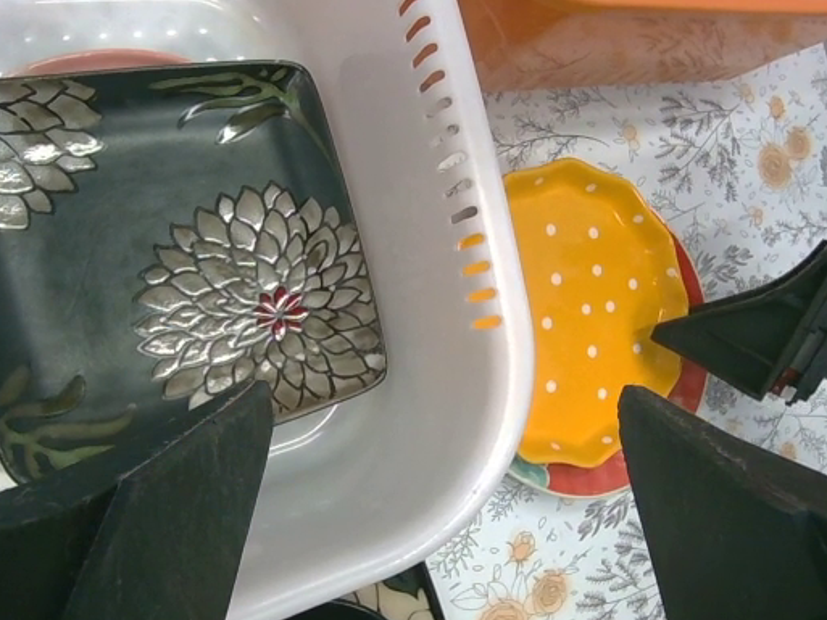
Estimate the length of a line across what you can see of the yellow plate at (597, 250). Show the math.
True size ≈ 19.0 cm
Edges: (592, 168), (608, 457)
Size in the image = √((608 - 592)² + (457 - 168)²) = 289 px
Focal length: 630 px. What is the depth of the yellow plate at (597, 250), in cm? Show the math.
Distance = focal length · true size / size in the image = 630 · 19.0 / 289 = 41.4 cm
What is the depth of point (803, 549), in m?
0.072
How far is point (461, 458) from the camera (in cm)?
26.4
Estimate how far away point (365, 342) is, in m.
0.357
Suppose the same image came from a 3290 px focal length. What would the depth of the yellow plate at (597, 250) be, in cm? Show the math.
Distance = focal length · true size / size in the image = 3290 · 19.0 / 289 = 216.3 cm
